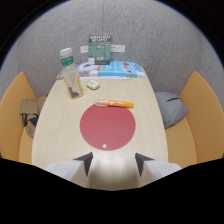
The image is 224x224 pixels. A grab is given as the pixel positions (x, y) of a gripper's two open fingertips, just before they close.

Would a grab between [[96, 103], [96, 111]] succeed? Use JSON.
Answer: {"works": false, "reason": "off_balance"}

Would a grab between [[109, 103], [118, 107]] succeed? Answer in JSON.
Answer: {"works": false, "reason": "too_narrow"}

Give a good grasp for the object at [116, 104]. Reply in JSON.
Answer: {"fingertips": [[110, 111], [112, 99]]}

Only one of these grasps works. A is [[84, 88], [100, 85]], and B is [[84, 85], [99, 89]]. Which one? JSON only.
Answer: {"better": "B", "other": "blocked"}

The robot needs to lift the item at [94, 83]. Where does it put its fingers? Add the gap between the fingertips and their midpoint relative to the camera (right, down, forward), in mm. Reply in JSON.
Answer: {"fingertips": [[84, 84], [102, 87]], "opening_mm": 90, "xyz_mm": [-84, -116, 367]}

